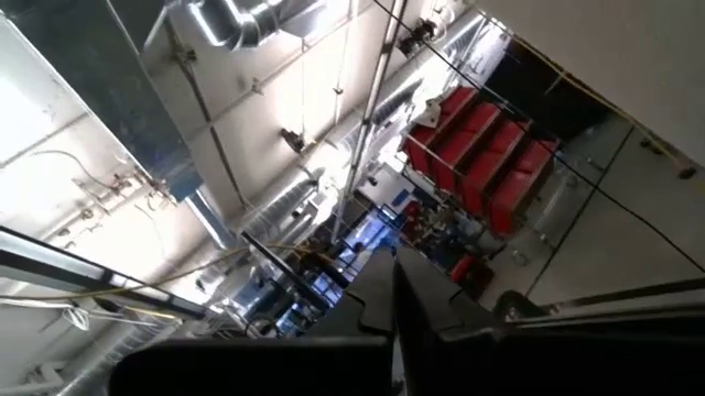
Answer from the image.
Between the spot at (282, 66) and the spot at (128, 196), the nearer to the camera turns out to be the spot at (128, 196).
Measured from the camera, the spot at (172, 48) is 2.49 m away.
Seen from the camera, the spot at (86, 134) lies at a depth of 2.30 m.
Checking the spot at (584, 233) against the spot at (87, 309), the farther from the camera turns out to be the spot at (87, 309).
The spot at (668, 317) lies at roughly 0.37 m from the camera.
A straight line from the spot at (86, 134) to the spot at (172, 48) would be 0.81 m long.
